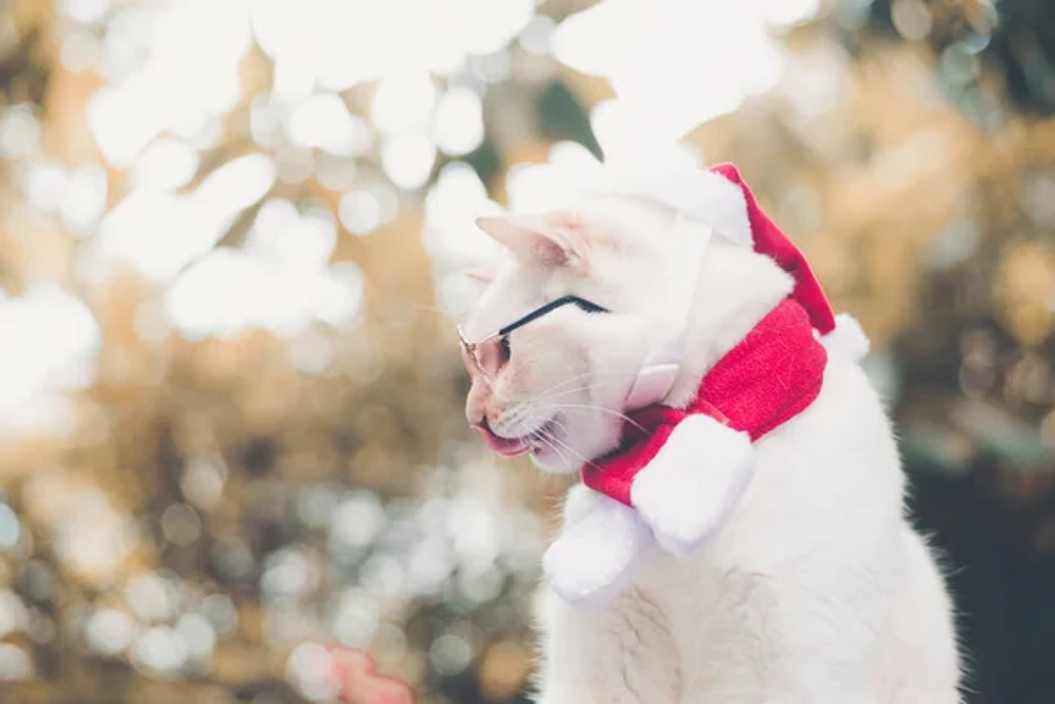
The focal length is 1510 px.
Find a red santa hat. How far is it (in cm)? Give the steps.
Pixel: (751, 233)
Edge pixels: (635, 169), (867, 342)
Apparent size = √((867 - 635)² + (342 - 169)²) = 289 px
Real size ≈ 10.5 cm
Depth = focal length · real size / apparent size = 1510 · 10.5 / 289 = 54.9 cm
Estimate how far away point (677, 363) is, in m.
0.51
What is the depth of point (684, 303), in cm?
51.2
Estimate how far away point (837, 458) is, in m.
0.51
